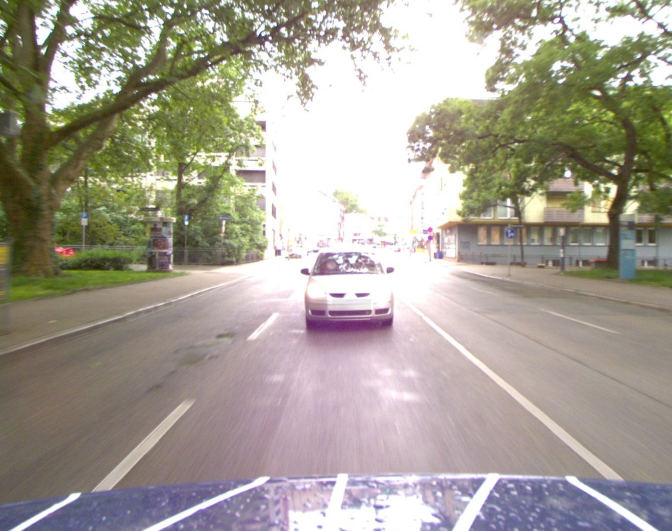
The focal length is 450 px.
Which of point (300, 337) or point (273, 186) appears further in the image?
point (273, 186)

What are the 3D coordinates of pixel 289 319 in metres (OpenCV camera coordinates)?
(-1.05, 1.23, 10.35)

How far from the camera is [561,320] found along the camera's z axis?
10026 millimetres

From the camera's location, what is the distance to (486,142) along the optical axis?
87.7ft

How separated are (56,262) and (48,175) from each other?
2911 mm

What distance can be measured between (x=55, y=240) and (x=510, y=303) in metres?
14.8

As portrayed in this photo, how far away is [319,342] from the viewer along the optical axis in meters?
7.79

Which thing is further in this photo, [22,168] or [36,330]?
[22,168]

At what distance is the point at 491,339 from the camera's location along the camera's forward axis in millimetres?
7746

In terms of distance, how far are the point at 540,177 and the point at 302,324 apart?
2638cm

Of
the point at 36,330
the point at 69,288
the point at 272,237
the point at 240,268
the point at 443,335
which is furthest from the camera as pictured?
the point at 272,237

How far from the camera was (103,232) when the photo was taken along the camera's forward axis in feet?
118

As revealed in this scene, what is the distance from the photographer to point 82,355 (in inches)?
287

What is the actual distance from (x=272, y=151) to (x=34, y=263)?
4387 cm

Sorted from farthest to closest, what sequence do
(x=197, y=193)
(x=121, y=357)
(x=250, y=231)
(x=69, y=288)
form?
(x=250, y=231)
(x=197, y=193)
(x=69, y=288)
(x=121, y=357)

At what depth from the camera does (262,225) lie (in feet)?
158

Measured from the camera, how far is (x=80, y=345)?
8104mm

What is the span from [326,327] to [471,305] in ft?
19.3

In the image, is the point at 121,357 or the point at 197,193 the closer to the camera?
the point at 121,357

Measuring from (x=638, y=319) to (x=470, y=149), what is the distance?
49.0 ft

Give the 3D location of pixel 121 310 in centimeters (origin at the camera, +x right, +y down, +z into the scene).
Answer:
(-543, 111, 1148)

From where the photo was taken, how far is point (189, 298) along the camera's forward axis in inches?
556

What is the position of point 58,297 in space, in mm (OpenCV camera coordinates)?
(-7702, 864, 12577)
